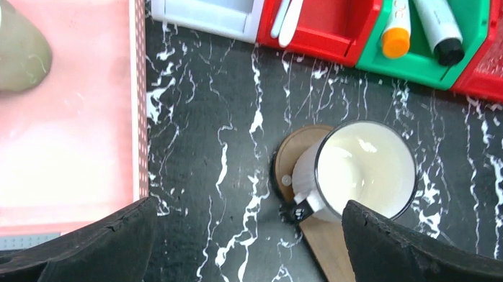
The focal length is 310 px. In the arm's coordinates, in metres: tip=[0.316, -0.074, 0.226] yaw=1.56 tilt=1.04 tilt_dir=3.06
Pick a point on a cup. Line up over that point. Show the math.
Cup: pixel (1, 47)
Spot straight below the gripper: (231, 213)
Offset right in the image ~ -0.211 m
Offset up in the image ~ 0.146 m
Image right, in the arm's axes = (cos(yaw), sin(yaw)) = (cos(1.56), sin(1.56)) = (0.011, 1.000)
Image up, in the arm's axes = (-sin(yaw), cos(yaw)) = (-1.000, 0.011)
Move = offset right * image right + offset up * image up = -0.211 * (0.011, 1.000) + 0.146 * (-1.000, 0.011) = (-0.148, -0.209) m
Target = tip + move = (0.316, -0.074) + (-0.148, -0.209) = (0.168, -0.283) m
Length of the move = sqrt((-0.148)**2 + (-0.209)**2) = 0.256 m
Lined up before moving (within 0.02 m)? 0.256 >= 0.02, so no
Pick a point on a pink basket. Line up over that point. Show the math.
Pink basket: pixel (50, 141)
Spot straight below the gripper: (231, 213)
Offset right in the image ~ -0.203 m
Offset up in the image ~ 0.079 m
Image right, in the arm's axes = (cos(yaw), sin(yaw)) = (cos(1.56), sin(1.56)) = (0.011, 1.000)
Image up, in the arm's axes = (-sin(yaw), cos(yaw)) = (-1.000, 0.011)
Move = offset right * image right + offset up * image up = -0.203 * (0.011, 1.000) + 0.079 * (-1.000, 0.011) = (-0.081, -0.202) m
Target = tip + move = (0.316, -0.074) + (-0.081, -0.202) = (0.235, -0.276) m
Length of the move = sqrt((-0.081)**2 + (-0.202)**2) = 0.218 m
Lined up before moving (within 0.02 m)? 0.218 >= 0.02, so no
